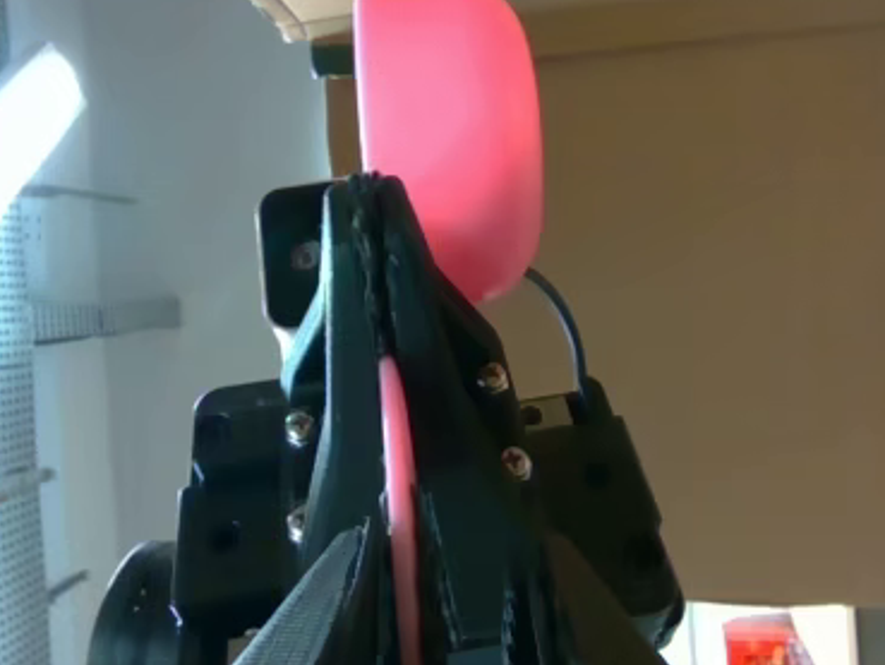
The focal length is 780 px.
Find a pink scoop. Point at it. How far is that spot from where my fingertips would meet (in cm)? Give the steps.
Where the fingertips would meet: pixel (452, 566), depth ≈ 9.5 cm
Pink scoop: pixel (444, 56), depth ≈ 14.1 cm
Forward = object depth - fingertip depth = 14.1 - 9.5 = 4.6 cm
Right of the fingertips ≈ -0.2 cm
Down from the fingertips ≈ -7.5 cm
Straight-line distance = √(forward² + right² + down²) = √(4.6² + (-0.2)² + (-7.5)²) = 8.8 cm
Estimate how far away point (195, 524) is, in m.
0.17
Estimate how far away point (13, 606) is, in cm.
228.2
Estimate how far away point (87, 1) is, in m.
2.81
